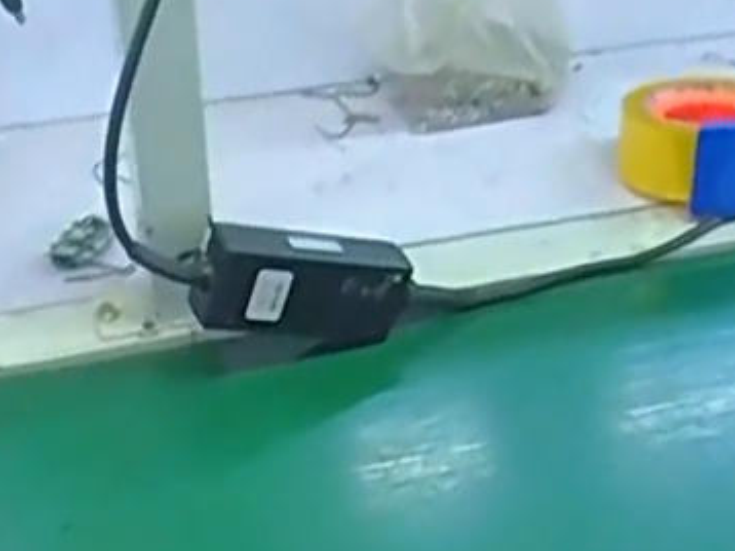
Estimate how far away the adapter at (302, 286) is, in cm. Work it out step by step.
Endpoints: (202, 278), (409, 302)
Real size ≈ 11.2 cm
Size in pixels = √((409 − 202)² + (302 − 278)²) = 208 px
Focal length ≈ 1170 px
Depth = focal length × real size ÷ size in pixels = 1170 × 11.2 ÷ 208 = 63.0 cm
